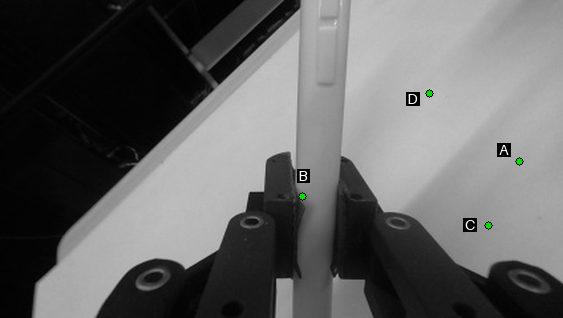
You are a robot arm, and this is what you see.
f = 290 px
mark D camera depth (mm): 232
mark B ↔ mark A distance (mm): 161
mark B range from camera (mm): 85
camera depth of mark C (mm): 159
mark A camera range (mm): 171
